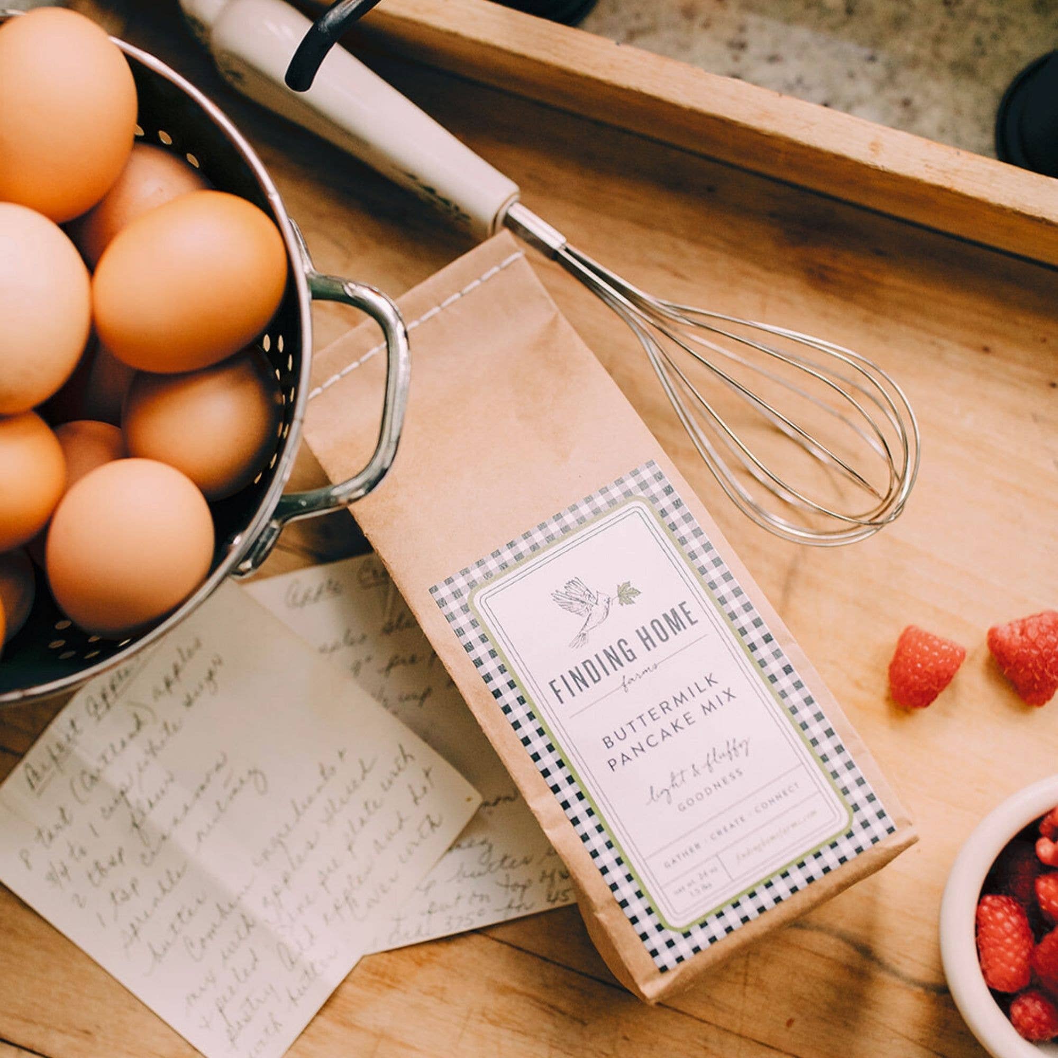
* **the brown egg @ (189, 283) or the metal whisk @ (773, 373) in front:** The brown egg
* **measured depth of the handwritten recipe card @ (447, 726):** 0.454 metres
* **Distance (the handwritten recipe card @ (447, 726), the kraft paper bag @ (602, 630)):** 0.074 metres
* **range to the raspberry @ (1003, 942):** 0.400 metres
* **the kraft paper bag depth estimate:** 0.410 metres
